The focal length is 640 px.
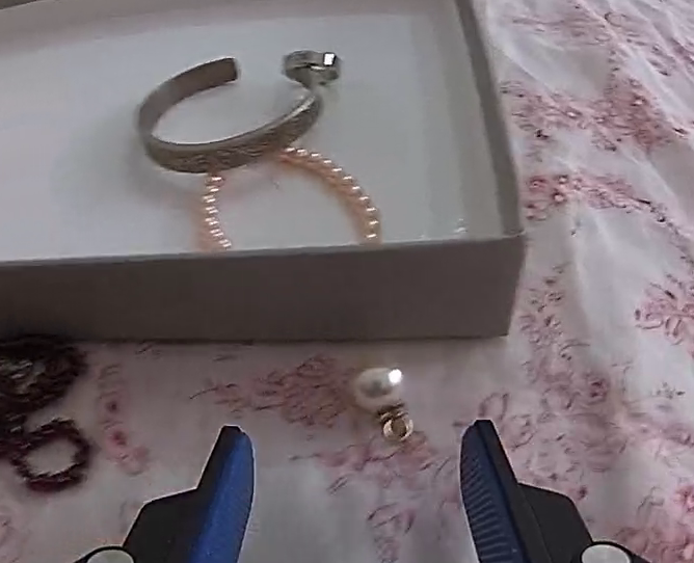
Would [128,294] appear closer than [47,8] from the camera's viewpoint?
Yes

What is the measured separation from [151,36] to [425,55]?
13.1 centimetres

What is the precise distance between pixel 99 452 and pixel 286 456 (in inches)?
1.84

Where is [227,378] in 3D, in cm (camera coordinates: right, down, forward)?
(-3.0, 2.4, 15.6)

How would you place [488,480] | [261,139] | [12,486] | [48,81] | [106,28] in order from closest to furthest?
[488,480] < [12,486] < [261,139] < [48,81] < [106,28]

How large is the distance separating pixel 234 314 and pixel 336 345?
2.7cm

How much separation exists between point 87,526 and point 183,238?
9.0 centimetres

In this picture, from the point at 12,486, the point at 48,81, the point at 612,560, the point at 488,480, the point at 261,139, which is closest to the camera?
the point at 612,560

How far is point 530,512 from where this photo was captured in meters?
0.089

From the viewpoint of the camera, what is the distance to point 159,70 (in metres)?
0.257

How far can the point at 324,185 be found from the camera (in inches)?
7.75

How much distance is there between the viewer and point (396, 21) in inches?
10.53

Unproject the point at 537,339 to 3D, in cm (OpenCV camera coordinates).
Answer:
(4.8, 1.5, 15.7)

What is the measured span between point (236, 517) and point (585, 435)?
81mm

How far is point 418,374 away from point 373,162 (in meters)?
0.079

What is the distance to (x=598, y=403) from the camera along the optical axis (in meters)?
0.142

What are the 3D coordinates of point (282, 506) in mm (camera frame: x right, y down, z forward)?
(-14, 49, 133)

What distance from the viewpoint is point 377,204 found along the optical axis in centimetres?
19.0

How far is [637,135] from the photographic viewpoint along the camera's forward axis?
0.688 feet

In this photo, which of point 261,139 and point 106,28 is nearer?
point 261,139

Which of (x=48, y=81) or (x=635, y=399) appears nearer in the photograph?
(x=635, y=399)

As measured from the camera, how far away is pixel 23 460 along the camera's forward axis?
139mm

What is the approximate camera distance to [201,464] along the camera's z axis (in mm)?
141
